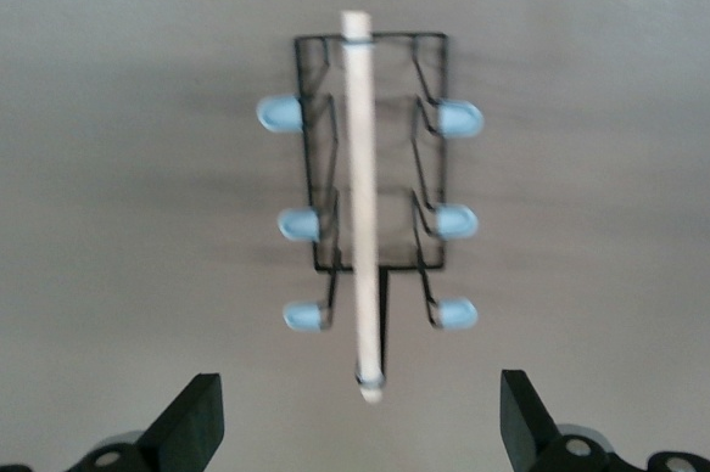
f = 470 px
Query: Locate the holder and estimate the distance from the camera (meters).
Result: column 318, row 189, 0.456 metres
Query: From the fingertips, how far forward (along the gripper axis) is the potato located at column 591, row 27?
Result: potato not found
